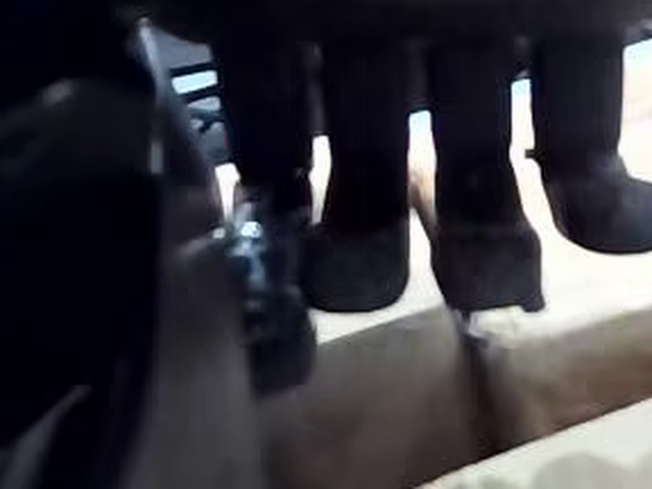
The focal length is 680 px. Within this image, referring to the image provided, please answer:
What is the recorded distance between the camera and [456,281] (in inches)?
4.03

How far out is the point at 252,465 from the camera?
7.5 cm

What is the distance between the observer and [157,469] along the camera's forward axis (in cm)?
6.4

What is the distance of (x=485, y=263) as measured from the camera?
101 mm

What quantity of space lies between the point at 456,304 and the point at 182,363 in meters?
0.050

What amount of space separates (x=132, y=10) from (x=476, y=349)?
0.467 ft

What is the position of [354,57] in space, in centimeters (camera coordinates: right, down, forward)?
(0.4, -2.4, 8.6)

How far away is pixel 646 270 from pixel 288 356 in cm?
12.5

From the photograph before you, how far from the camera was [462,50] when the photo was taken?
8.7 cm

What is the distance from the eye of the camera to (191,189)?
70 mm

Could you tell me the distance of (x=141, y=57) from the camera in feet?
0.210

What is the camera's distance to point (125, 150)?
0.198ft

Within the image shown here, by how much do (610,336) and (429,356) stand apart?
0.046 metres

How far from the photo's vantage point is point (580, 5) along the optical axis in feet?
0.211

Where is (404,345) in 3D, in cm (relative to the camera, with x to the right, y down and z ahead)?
(2.1, 2.7, 18.6)

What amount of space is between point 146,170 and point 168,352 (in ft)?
0.055

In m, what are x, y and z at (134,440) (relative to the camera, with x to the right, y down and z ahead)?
(-0.017, 0.017, 0.062)
